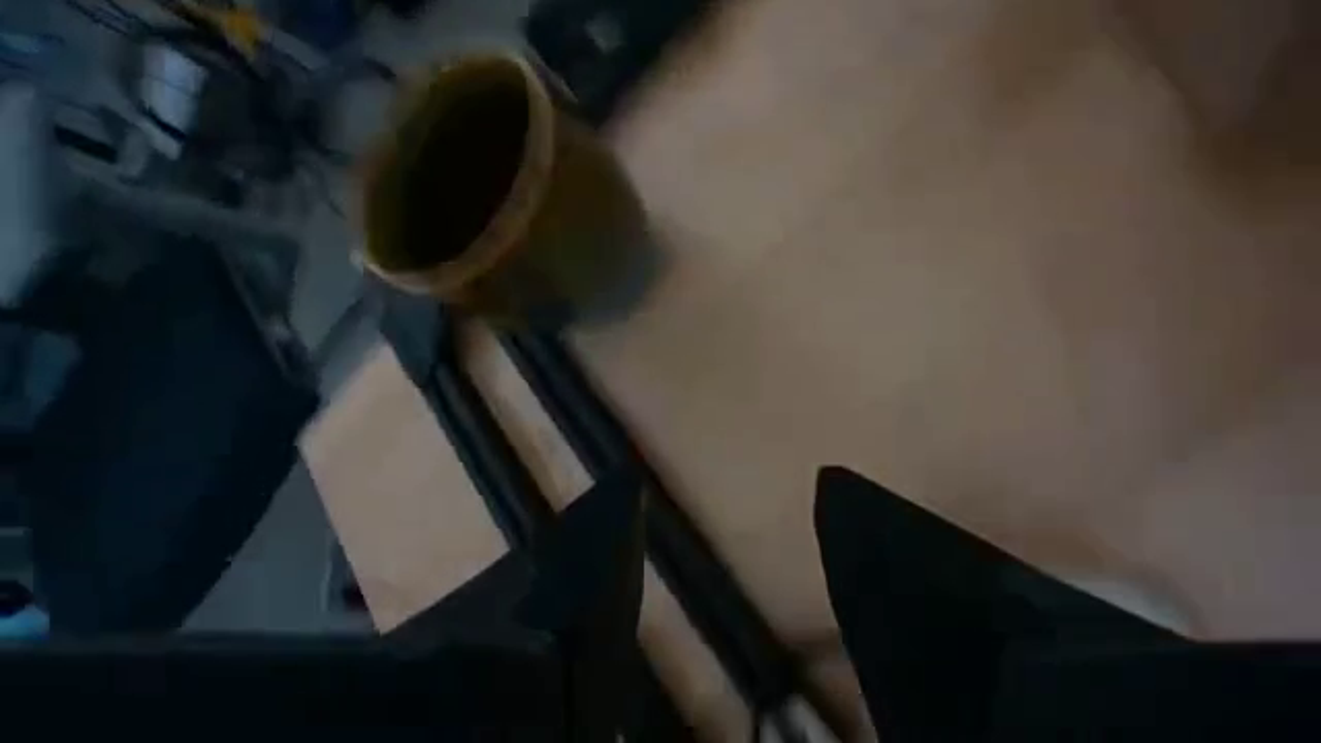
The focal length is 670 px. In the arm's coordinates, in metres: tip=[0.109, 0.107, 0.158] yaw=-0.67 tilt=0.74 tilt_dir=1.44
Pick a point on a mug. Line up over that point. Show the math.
Mug: at (479, 182)
Going straight down, the gripper lands at: (877, 532)
Offset right in the image: about -0.154 m
Offset up in the image: about 0.155 m
Image right, in the arm's axes = (cos(yaw), sin(yaw)) = (cos(-0.67), sin(-0.67)) = (0.784, -0.621)
Image up, in the arm's axes = (-sin(yaw), cos(yaw)) = (0.621, 0.784)
Move = offset right * image right + offset up * image up = -0.154 * (0.784, -0.621) + 0.155 * (0.621, 0.784) = (-0.024, 0.217) m
Target = tip + move = (0.109, 0.107) + (-0.024, 0.217) = (0.085, 0.324) m
Length of the move = sqrt((-0.024)^2 + 0.217^2) = 0.218 m
Lined up already (within 0.02 m)? 0.218 >= 0.02, so no
